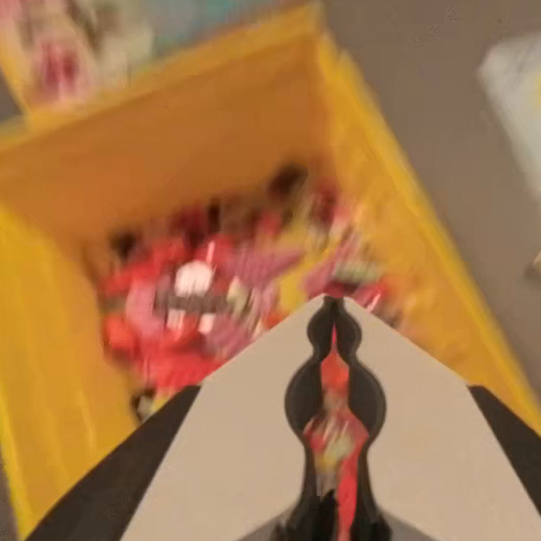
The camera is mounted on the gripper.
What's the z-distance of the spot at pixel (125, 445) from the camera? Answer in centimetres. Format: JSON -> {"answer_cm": 8.2}
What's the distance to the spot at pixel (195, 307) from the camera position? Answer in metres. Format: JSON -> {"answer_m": 0.310}
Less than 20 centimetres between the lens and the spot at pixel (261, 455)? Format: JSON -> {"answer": true}
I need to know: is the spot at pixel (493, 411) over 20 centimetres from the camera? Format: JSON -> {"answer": false}
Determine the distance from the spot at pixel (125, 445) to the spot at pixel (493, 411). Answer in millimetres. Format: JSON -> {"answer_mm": 69}
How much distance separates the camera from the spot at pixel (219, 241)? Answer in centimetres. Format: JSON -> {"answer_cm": 33.4}
